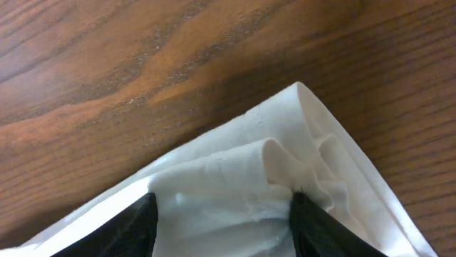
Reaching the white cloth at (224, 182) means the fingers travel 1mm left, 11mm up and 5mm forward.
